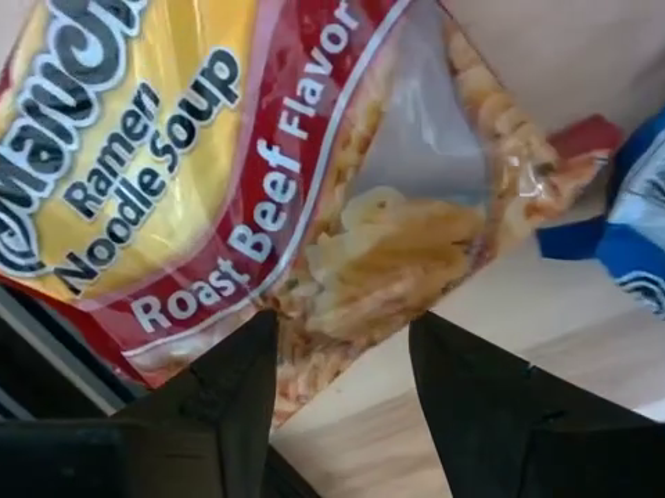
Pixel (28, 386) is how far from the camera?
approx. 15.0 cm
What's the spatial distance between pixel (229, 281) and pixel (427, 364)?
approx. 4.5 cm
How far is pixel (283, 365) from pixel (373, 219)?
approx. 4.0 cm
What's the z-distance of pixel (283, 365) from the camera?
approx. 10.3 cm
